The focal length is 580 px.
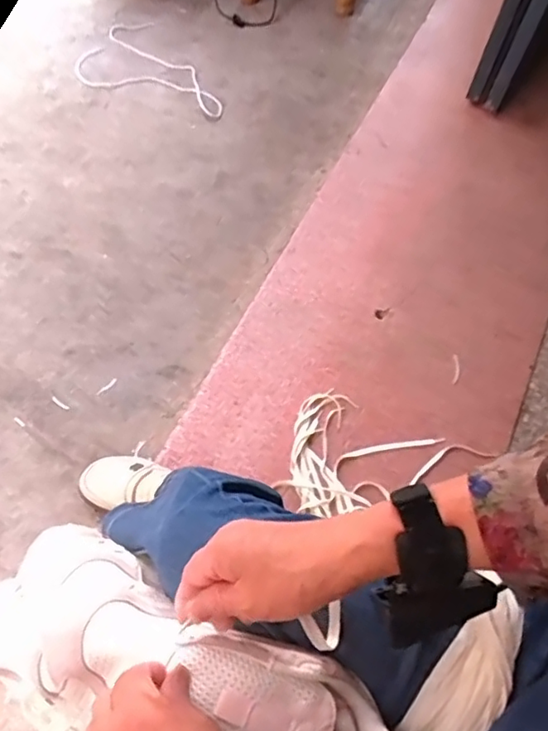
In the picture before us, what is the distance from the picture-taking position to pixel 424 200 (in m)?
1.180

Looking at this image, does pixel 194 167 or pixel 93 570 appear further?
pixel 194 167

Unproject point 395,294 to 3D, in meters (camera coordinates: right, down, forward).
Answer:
(0.226, -0.132, 1.071)

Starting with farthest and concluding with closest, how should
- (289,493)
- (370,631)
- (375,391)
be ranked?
(375,391) > (289,493) > (370,631)

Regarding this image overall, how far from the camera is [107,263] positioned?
3.621ft

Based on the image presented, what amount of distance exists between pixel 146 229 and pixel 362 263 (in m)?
0.442

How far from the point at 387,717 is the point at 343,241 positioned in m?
0.888

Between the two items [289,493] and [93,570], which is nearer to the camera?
[93,570]

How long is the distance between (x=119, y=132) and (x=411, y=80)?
2.268 ft

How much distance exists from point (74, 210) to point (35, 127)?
28.0 centimetres

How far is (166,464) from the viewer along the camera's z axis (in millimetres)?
901

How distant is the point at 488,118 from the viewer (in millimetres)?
1291

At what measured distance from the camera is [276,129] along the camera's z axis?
132.1 centimetres

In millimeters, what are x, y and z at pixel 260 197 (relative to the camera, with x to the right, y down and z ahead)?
(-29, -358, 1227)

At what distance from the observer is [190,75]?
1376mm

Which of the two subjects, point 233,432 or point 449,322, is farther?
point 449,322

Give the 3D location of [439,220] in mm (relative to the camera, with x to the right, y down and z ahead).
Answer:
(333, -293, 1159)

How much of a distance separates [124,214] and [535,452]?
1042 millimetres

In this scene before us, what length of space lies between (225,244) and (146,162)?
302 millimetres

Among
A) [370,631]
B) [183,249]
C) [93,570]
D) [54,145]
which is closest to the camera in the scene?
[370,631]

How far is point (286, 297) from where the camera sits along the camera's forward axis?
3.513ft

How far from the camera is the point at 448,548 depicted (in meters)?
0.306

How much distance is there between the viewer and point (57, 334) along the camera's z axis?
40.97 inches
